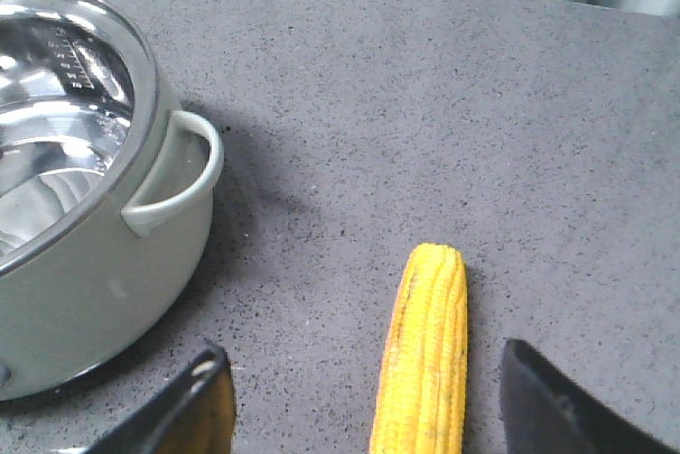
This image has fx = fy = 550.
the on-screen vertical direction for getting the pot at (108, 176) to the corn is down
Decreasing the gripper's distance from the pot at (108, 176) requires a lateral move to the left.
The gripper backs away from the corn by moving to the left.
